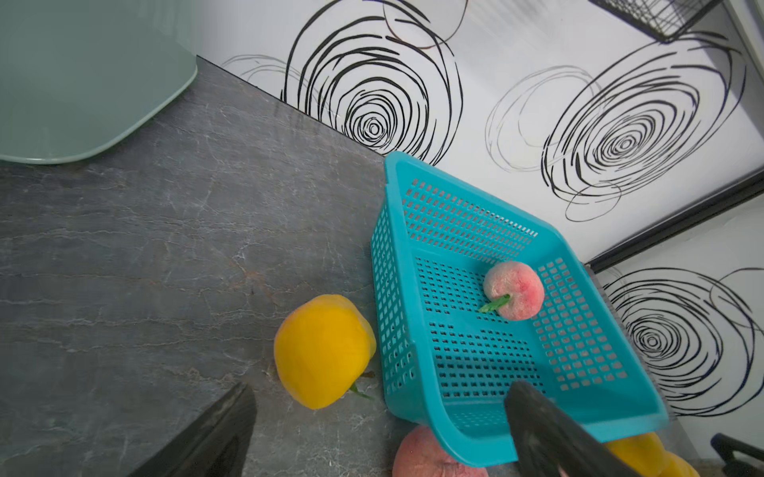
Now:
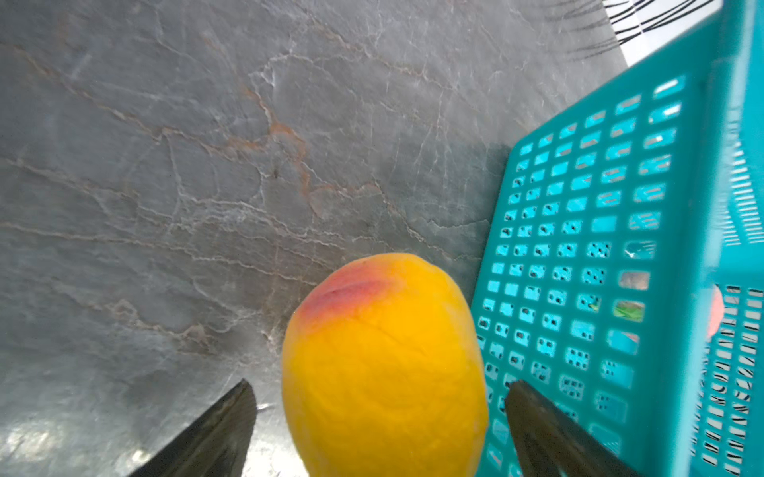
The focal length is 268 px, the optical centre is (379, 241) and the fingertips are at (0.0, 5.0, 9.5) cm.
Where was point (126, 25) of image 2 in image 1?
[182, 257]
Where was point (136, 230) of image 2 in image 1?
[194, 334]
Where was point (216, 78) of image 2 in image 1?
[218, 263]
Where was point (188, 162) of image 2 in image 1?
[213, 299]
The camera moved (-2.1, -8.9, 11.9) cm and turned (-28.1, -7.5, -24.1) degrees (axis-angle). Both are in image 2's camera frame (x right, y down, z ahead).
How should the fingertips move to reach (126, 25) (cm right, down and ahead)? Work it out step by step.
In image 1: (182, 257)
Lens distortion: small
With the camera's turn undone = (182, 257) rotated by (28.1, 7.5, 24.1) degrees = (243, 40)
Shift in x = 243 - 126 = 117 px
Pixels from centre = 243 - 379 = -136 px
Depth = (focal length · move right - pixels from centre · move ahead) / shift = (268 · (-2.1) - (-136) · 11.9) / 117 = (-562.8 - (-1618.4)) / 117 = 1055.6 / 117 = 9.0 cm
Right of the camera ≈ -8.5 cm
Down from the camera ≈ -6.9 cm
From the fingertips = (right, down, depth) - fingertips = (-8.5, -6.9, 9.0) - (0.0, 5.0, 9.5) = (-8.5, -11.9, -0.5) cm
Between the fingers? no
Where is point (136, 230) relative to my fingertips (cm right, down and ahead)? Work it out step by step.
In image 1: (194, 334)
Lens distortion: small
With the camera's turn undone = (194, 334) rotated by (28.1, 7.5, 24.1) degrees = (245, 129)
Shift in x = 245 - 136 = 109 px
Pixels from centre = 245 - 379 = -134 px
Depth = (focal length · move right - pixels from centre · move ahead) / shift = (268 · (-2.1) - (-134) · 11.9) / 109 = (-562.8 - (-1594.6)) / 109 = 1031.8 / 109 = 9.5 cm
Right of the camera = (x - centre x) · depth / focal length = (136 - 379) · 9.5 / 268 = -8.6 cm
Down from the camera = (y - centre y) · depth / focal length = (230 - 241) · 9.5 / 268 = -0.4 cm
From the fingertips = (right, down, depth) - fingertips = (-8.6, -0.4, 9.5) - (0.0, 5.0, 9.5) = (-8.6, -5.4, 0.0) cm
Between the fingers? no
